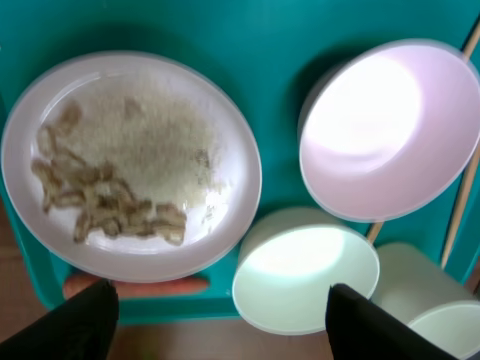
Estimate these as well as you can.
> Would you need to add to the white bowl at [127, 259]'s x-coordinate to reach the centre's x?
Yes
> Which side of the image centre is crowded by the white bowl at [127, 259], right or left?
Left
